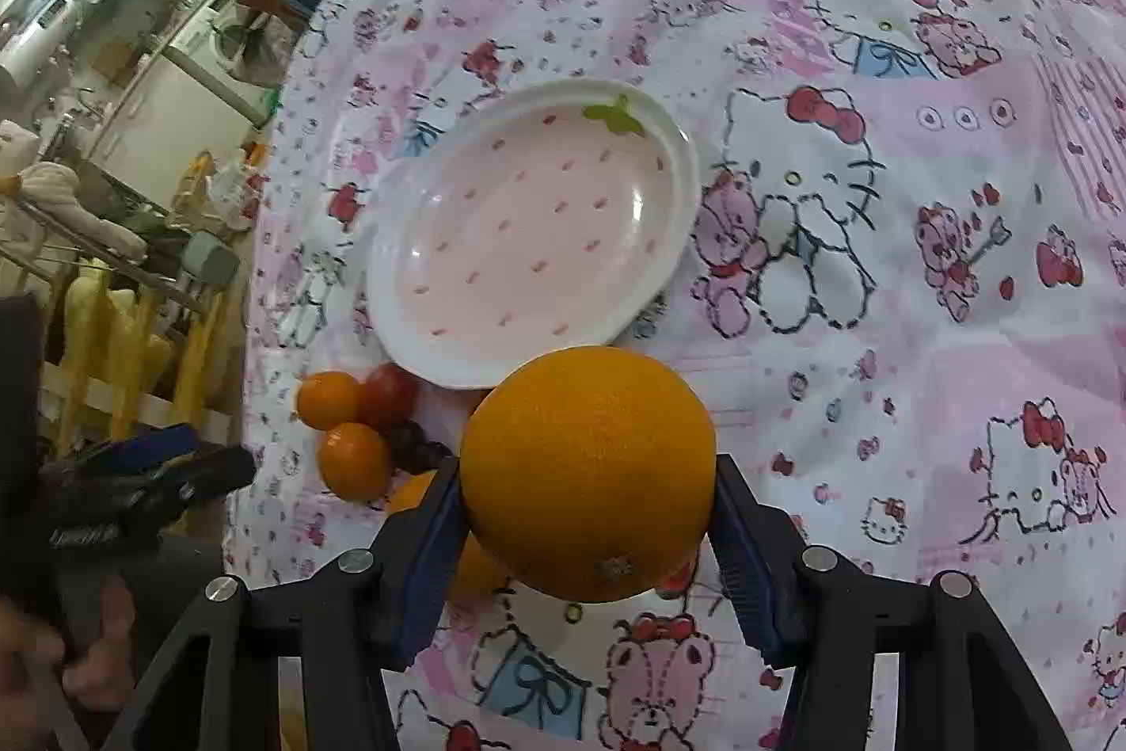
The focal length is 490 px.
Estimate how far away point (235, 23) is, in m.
1.691
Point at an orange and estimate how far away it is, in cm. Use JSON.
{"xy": [591, 456], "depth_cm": 9.3}
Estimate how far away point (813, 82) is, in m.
0.215
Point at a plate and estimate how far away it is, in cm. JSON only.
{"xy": [547, 216], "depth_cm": 27.3}
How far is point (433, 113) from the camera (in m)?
0.335
